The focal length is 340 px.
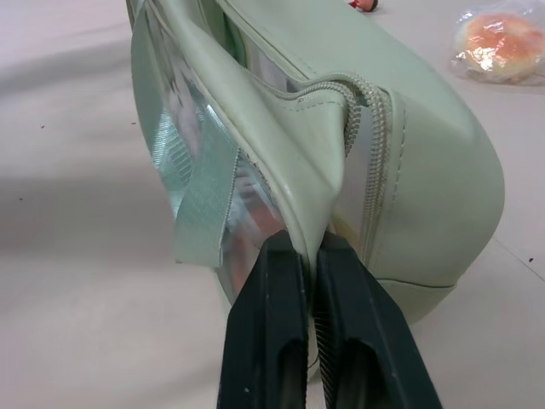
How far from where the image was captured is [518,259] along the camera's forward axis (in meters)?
0.224

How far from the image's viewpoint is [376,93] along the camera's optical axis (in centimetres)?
8.3

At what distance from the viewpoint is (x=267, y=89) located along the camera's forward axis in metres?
0.103

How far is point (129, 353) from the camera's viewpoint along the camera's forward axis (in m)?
0.196

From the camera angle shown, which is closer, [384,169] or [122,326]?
[384,169]

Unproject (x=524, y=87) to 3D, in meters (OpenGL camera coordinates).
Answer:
(0.275, 0.126, -0.354)

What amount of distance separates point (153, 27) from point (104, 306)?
0.550ft

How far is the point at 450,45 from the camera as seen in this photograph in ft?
1.352

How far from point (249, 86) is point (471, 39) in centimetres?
39.6

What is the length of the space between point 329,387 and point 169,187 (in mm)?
151

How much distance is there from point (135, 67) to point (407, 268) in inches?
7.21

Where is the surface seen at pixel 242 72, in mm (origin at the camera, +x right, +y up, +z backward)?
(-8, 41, -103)

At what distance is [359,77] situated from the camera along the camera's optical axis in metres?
0.087

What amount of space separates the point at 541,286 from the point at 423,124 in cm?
19.4

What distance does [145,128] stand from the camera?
0.205 metres

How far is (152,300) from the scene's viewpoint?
8.49 inches

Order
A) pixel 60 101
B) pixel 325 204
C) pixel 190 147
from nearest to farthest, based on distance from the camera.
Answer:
pixel 325 204 < pixel 190 147 < pixel 60 101

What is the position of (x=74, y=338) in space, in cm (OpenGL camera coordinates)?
(-11.8, -8.1, -20.2)

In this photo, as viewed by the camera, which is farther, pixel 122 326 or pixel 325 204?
pixel 122 326

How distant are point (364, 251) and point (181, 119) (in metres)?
0.117

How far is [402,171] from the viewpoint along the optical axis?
0.092m

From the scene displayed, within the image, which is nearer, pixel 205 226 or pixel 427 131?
pixel 427 131

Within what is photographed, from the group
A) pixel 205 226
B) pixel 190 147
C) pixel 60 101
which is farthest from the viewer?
pixel 60 101
